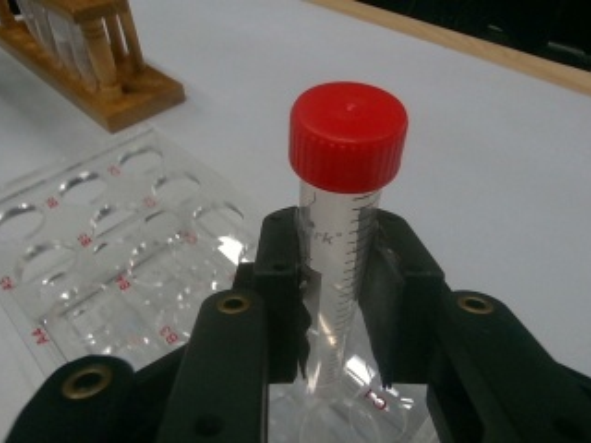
What width must the gripper clear to close on the red cap at (349, 122)?

0.6in

